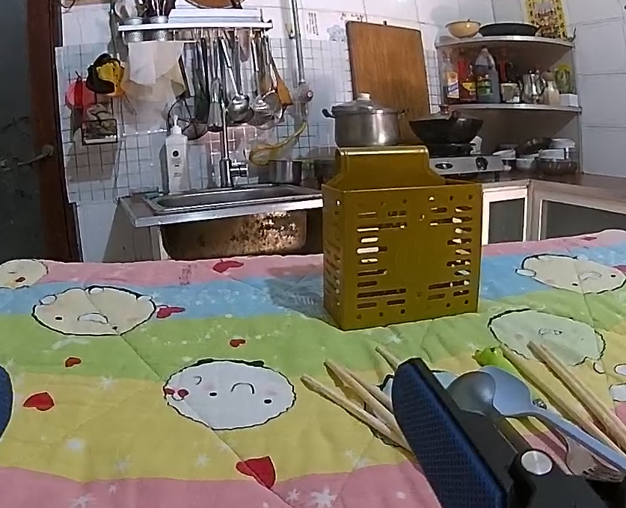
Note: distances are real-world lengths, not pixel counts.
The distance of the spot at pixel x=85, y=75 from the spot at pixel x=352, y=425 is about 1.606 m.
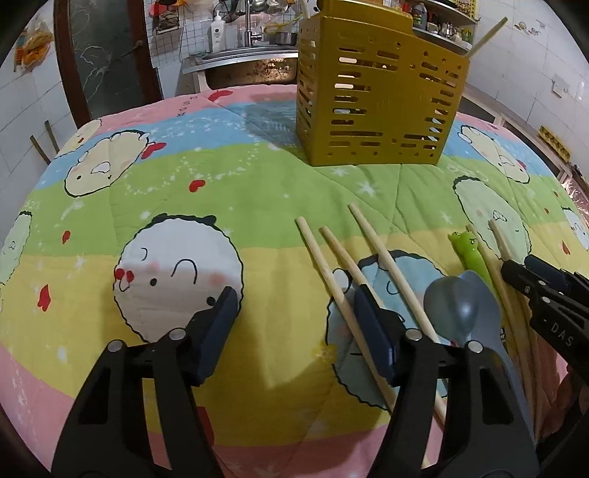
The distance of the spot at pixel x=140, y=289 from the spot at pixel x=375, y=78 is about 0.222 m.
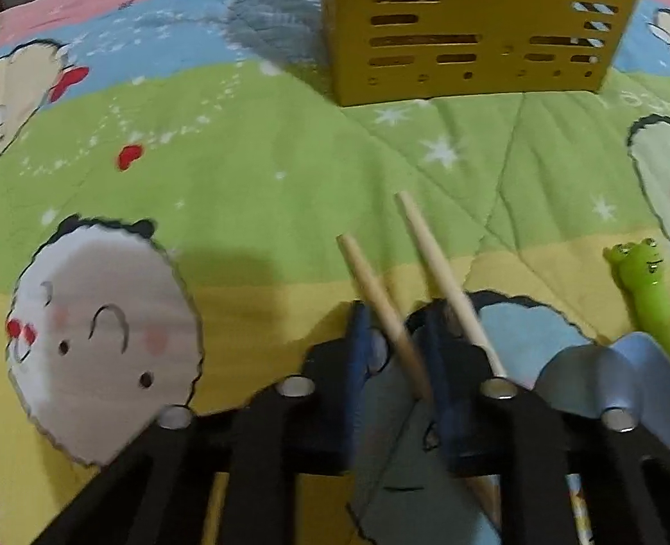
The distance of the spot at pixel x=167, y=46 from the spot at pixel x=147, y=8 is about 0.072 m.
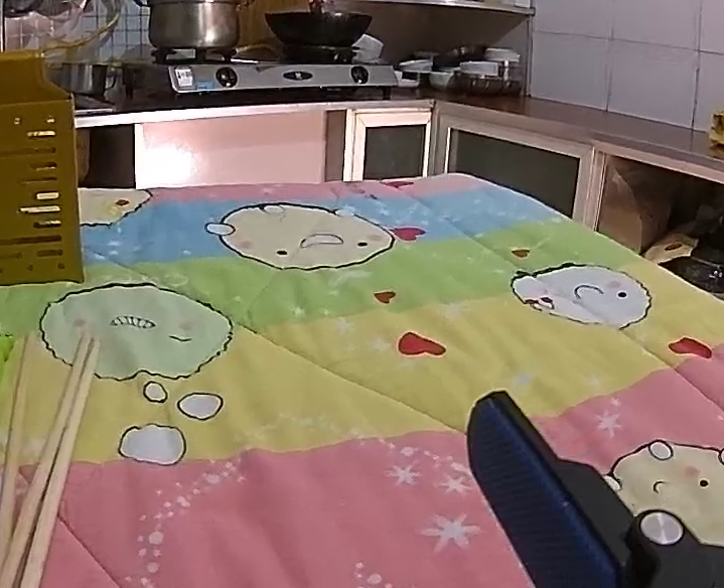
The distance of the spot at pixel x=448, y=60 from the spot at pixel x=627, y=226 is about 1.074 m.
